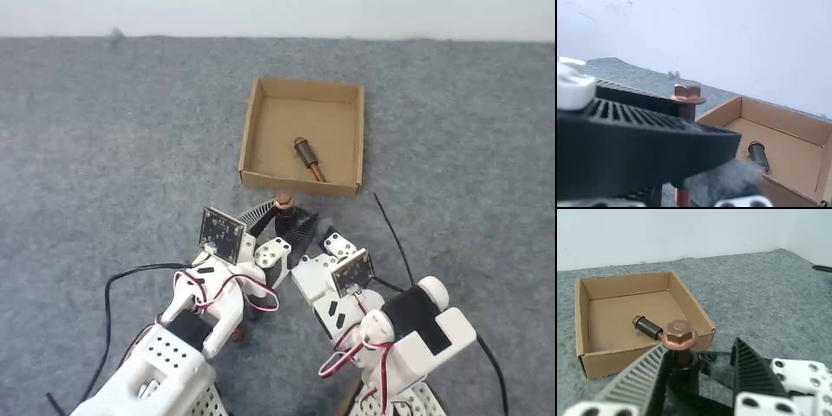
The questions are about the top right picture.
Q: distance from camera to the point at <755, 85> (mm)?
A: 427
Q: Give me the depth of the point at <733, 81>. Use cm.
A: 45.3
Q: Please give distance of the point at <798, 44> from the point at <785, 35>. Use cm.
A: 3.0
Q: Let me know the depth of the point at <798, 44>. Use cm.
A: 36.0
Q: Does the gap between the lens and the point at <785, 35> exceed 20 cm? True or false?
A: True
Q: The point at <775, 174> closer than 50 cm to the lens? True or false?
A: True
